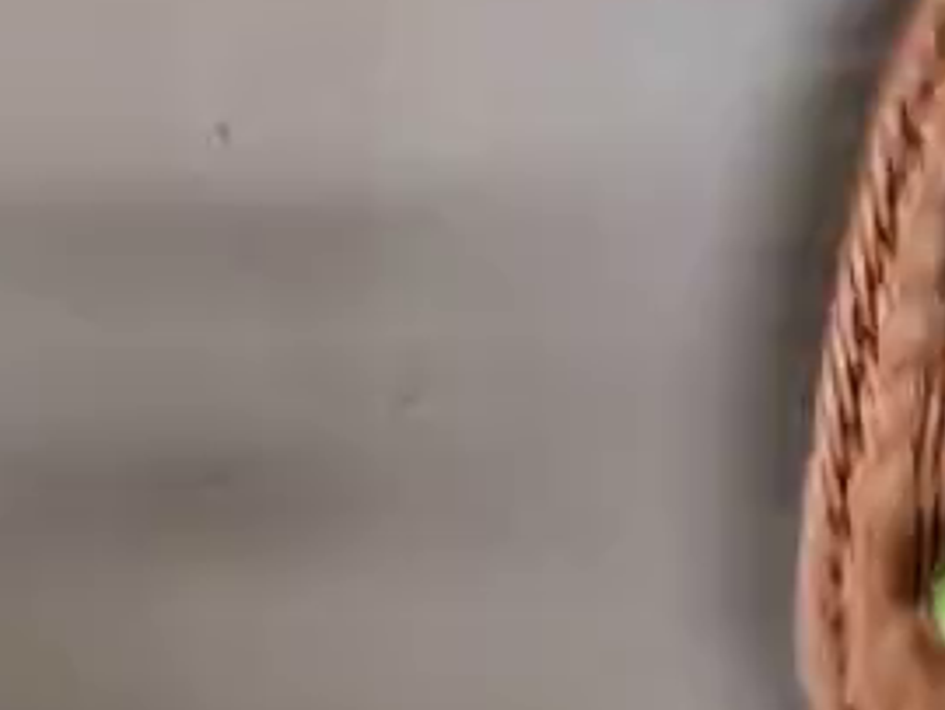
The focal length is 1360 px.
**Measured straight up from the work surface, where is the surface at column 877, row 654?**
0.045 meters

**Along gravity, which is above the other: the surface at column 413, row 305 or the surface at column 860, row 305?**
the surface at column 860, row 305

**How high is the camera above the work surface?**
0.428 meters

